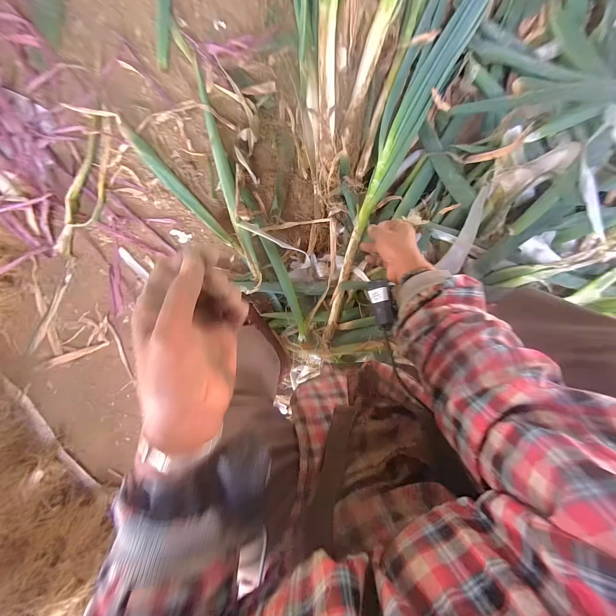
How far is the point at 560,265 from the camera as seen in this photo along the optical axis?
1.677 ft

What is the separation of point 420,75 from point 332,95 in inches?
7.42

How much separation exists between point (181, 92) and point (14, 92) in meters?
0.357

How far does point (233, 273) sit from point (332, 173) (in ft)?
1.032

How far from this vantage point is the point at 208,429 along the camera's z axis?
0.198 meters

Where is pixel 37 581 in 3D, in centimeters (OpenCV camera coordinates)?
(-55.7, 56.2, 55.1)

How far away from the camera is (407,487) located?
265 mm

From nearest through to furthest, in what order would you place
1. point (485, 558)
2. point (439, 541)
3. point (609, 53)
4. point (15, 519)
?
point (485, 558)
point (439, 541)
point (609, 53)
point (15, 519)

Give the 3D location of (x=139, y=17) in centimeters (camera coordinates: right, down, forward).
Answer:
(-34.6, -59.9, 55.1)

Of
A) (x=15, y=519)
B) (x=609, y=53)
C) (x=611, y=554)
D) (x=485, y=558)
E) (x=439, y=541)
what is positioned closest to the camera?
(x=611, y=554)

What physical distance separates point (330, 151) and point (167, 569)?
62.6 cm

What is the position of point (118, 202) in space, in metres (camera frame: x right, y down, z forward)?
(-0.429, -0.239, 0.607)

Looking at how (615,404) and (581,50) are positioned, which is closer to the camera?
(615,404)

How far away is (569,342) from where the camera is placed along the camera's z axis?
0.320 m

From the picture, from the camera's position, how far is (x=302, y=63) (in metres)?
0.509

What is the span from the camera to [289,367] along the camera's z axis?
0.643 meters

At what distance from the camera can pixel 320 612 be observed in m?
0.160

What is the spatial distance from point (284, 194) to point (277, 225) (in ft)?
0.234

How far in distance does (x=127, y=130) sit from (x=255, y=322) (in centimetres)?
49.1

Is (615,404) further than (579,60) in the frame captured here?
No

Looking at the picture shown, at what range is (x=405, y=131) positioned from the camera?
1.771 feet

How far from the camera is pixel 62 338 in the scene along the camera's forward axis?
0.657m

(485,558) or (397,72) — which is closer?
(485,558)
